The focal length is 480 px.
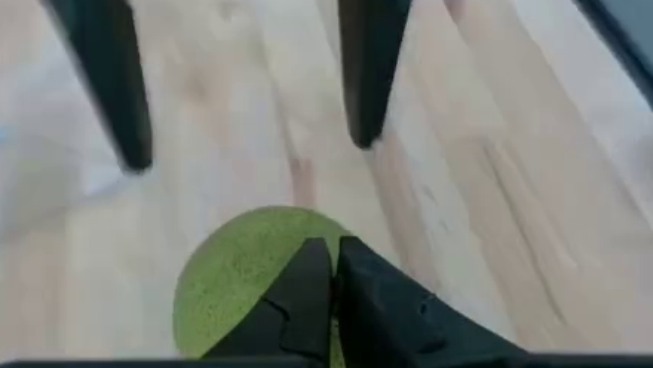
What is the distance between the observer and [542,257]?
268 mm

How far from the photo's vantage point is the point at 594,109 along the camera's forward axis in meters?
0.32

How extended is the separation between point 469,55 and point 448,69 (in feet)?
0.07

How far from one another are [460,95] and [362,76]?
0.737 feet

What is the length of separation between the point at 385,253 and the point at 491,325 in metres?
0.06

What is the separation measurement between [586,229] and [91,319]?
275 millimetres

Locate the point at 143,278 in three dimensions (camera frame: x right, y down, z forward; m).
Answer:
(-0.103, 0.053, 0.263)

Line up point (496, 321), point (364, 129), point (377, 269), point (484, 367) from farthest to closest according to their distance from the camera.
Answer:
point (496, 321) > point (364, 129) > point (377, 269) > point (484, 367)

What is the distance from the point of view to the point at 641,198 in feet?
0.94

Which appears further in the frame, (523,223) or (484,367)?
(523,223)

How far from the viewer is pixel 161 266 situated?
26.6 cm

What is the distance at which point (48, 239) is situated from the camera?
274 mm

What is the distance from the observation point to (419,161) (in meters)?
0.30

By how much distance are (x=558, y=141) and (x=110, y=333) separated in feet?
0.93

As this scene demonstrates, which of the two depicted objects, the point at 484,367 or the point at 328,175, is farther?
the point at 328,175

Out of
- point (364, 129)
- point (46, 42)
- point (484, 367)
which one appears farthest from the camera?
point (46, 42)

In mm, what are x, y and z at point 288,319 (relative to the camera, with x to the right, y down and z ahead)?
(-5, 19, 68)

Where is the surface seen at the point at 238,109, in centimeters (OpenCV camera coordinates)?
(-6.0, -5.1, 32.1)

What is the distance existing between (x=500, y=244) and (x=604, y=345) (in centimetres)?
6.5

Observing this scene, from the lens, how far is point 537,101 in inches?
12.60

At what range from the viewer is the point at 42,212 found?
0.28 metres

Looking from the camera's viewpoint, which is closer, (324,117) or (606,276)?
(606,276)

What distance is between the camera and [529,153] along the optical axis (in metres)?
0.30
